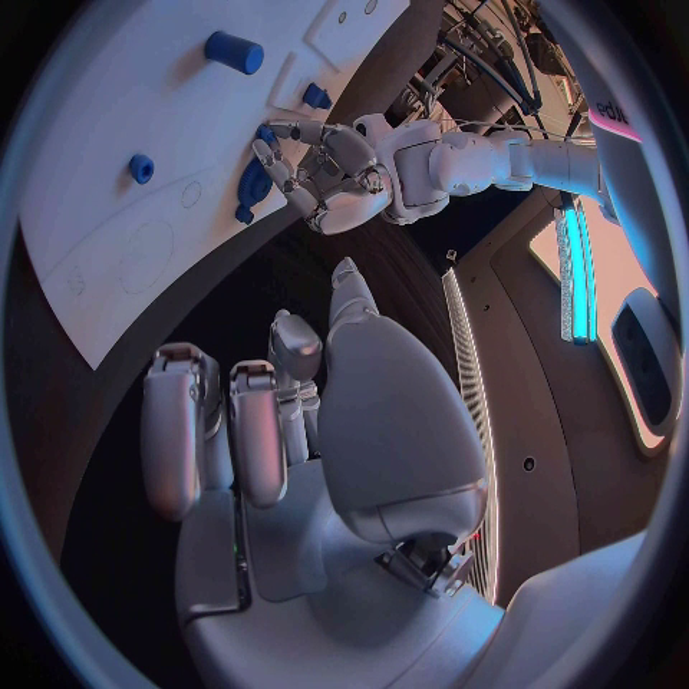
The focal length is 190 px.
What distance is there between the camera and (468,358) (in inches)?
73.55

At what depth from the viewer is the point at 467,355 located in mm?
1903

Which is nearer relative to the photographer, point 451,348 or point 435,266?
point 451,348

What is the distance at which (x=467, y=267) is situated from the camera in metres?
2.387

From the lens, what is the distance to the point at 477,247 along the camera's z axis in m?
2.362

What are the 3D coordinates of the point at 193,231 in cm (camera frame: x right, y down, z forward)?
(-16.3, -10.0, 16.5)

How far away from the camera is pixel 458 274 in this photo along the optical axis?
8.094 feet

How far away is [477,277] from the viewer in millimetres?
2183

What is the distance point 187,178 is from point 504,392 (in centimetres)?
215.6

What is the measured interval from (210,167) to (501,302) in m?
2.608

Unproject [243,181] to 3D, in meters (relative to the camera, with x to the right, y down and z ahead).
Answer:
(-0.116, -0.157, 0.185)

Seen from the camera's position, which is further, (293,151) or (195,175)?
(293,151)

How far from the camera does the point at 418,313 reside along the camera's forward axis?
1.592 m

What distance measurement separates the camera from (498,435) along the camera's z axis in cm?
127.2

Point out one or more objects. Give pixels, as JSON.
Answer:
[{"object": "board", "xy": [178, 108]}]

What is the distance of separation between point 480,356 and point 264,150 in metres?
2.273

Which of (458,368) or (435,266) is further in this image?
(435,266)

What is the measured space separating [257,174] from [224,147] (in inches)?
2.60
